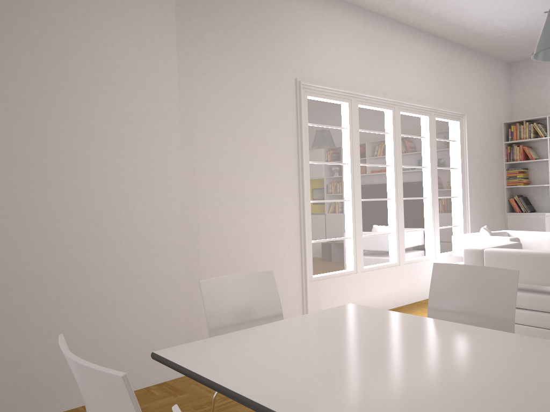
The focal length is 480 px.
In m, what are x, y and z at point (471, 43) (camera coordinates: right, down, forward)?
(2.82, -2.19, 6.83)

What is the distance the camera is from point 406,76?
5.96 meters

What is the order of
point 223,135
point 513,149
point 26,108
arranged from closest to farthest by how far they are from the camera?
point 26,108 < point 223,135 < point 513,149

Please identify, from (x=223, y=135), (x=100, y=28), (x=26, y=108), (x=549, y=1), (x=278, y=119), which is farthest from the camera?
(x=549, y=1)

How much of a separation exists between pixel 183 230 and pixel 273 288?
147cm

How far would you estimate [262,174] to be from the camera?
4416mm

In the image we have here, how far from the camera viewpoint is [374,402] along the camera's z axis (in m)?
1.36

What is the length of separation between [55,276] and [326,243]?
2.77m

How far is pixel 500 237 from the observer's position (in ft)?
17.3

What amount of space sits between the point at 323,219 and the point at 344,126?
3.51 ft

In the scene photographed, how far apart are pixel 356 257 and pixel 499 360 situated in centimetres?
358

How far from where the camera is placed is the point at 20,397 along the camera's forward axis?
2.90 metres

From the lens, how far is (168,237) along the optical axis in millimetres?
3572

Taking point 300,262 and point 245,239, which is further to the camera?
point 300,262

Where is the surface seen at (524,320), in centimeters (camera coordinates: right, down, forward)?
(199, 99, 380)

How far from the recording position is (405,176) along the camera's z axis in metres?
5.98

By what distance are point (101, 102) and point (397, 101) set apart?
3706mm

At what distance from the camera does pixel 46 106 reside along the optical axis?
9.99ft

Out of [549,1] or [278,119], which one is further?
[549,1]

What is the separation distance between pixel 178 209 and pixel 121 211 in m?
0.45

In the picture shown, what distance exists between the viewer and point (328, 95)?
5033 mm

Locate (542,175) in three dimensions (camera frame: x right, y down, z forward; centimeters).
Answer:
(421, -32, 749)

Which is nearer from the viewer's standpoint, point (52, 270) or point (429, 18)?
point (52, 270)
